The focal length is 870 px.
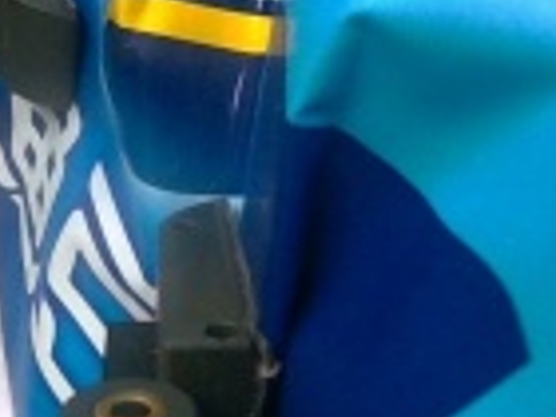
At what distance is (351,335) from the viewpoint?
66 mm

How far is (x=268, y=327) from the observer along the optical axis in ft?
0.261

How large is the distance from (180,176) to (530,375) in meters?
0.079

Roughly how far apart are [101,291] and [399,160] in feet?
0.299

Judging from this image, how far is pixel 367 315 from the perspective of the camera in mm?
65

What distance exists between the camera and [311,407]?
72 mm

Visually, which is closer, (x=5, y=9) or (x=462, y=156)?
(x=462, y=156)

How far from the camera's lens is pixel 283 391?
7.9 cm

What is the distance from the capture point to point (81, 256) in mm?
146

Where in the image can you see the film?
(542, 17)

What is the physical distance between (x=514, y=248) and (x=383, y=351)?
14mm

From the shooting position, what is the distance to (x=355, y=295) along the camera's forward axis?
0.066m

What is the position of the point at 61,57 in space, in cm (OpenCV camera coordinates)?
(-3.8, -2.6, 14.7)

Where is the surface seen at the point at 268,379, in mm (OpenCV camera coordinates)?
(-1, 16, 80)

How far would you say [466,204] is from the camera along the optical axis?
5.6 centimetres

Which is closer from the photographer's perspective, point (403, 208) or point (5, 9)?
point (403, 208)
